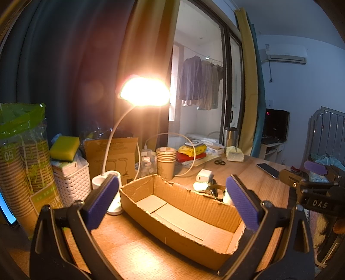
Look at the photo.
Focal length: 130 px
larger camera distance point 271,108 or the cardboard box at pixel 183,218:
point 271,108
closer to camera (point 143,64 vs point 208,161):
point 143,64
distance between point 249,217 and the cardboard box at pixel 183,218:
25.5cm
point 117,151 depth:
36.3cm
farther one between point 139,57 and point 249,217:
point 139,57
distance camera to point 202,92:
170.0cm
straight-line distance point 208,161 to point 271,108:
185.2cm
